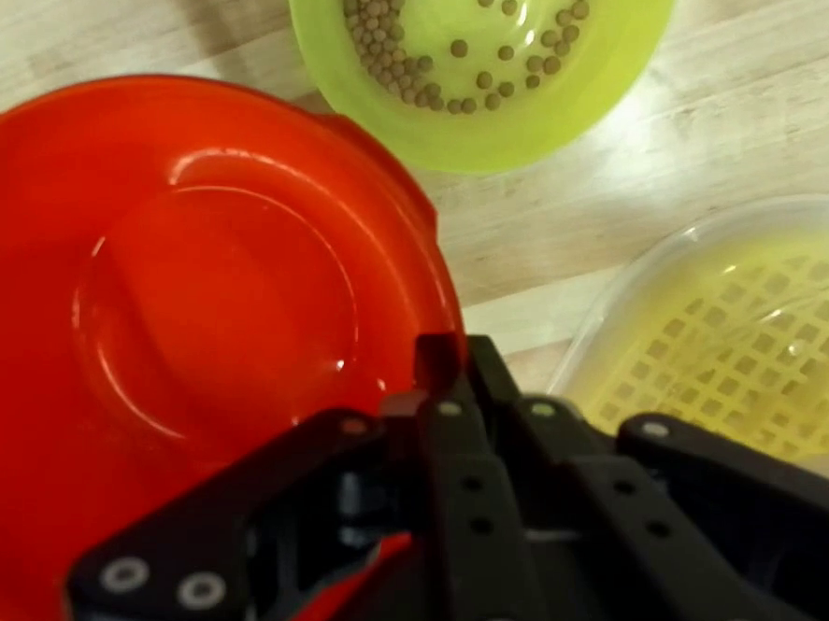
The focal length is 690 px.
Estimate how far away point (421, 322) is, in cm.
18.3
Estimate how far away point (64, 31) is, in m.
0.28
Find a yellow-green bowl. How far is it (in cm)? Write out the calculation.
Pixel: (487, 139)
Edge pixels: (310, 74), (640, 74)
Size in the image = 640 − 310 = 330 px
Real size ≈ 10.8 cm
Distance from the camera = focal length × real size / size in the image = 690 × 10.8 / 330 = 22.6 cm
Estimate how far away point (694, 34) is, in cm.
25.2
